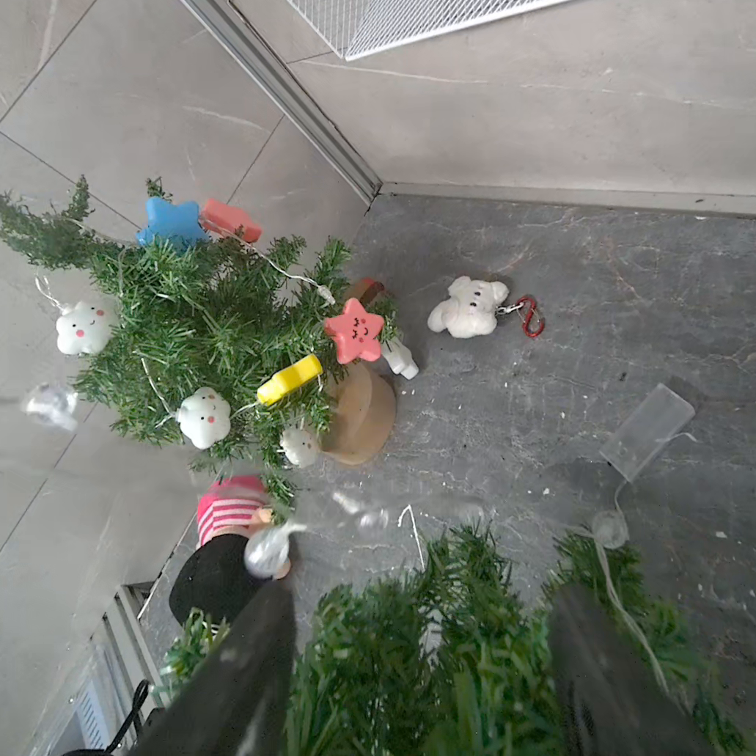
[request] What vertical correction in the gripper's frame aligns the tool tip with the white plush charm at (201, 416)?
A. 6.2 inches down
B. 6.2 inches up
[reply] A. 6.2 inches down
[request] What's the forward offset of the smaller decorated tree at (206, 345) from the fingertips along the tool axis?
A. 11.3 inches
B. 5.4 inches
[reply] A. 11.3 inches
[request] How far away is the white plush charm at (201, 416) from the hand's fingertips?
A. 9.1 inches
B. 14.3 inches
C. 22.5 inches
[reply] B. 14.3 inches
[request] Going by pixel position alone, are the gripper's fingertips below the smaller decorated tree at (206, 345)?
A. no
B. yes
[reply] B. yes
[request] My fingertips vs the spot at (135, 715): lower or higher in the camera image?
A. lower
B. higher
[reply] B. higher
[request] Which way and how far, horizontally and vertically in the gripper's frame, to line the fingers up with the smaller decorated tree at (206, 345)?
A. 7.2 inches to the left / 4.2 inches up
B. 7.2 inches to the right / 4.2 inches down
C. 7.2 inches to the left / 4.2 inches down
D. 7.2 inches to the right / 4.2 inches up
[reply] C. 7.2 inches to the left / 4.2 inches down
